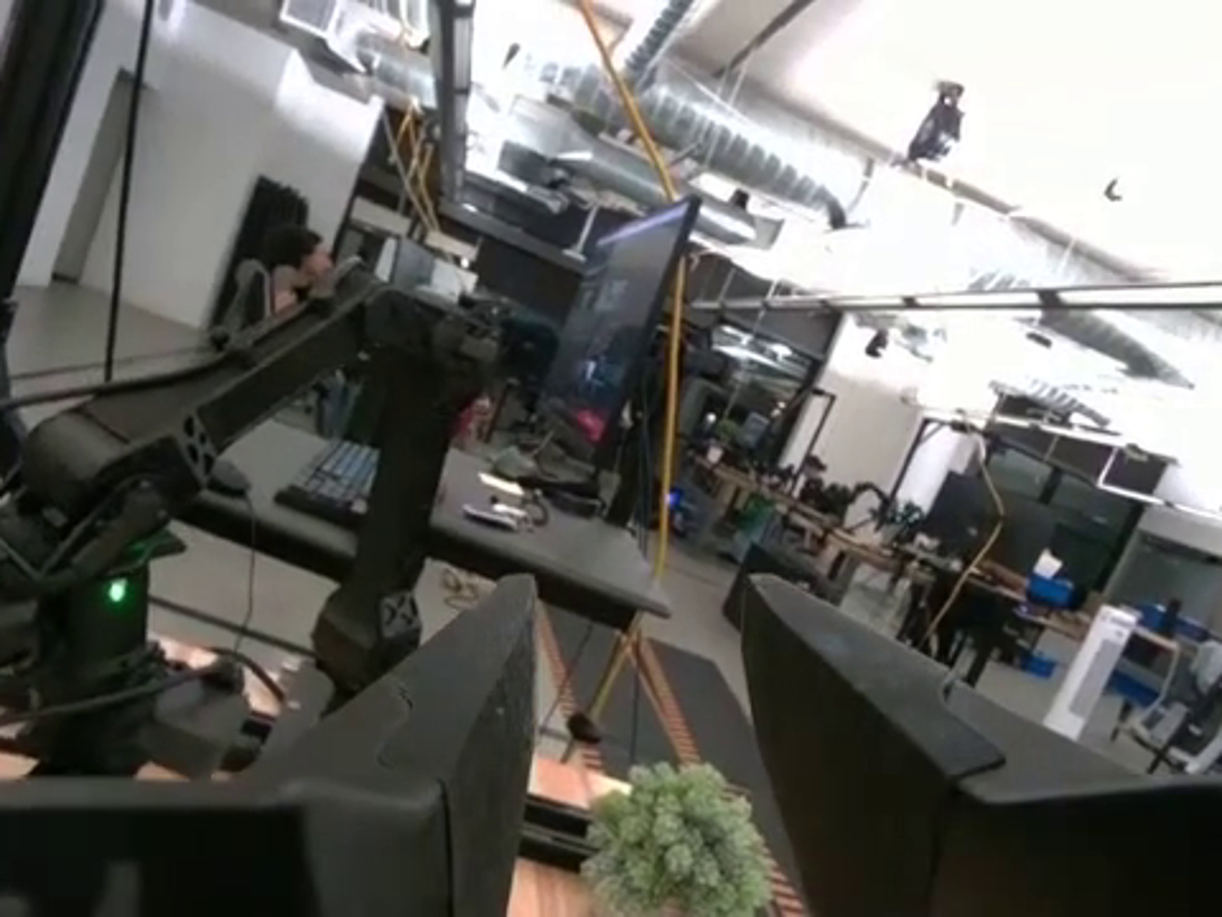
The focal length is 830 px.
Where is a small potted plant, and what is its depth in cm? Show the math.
Pixel: (675, 864)
Opposite edges: (591, 840), (759, 840)
Apparent size = 759 - 591 = 168 px
True size ~ 12.9 cm
Distance from the camera = focal length * true size / apparent size = 830 * 12.9 / 168 = 63.7 cm
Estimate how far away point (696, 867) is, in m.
0.596
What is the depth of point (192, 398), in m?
0.433
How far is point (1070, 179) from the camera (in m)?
3.994
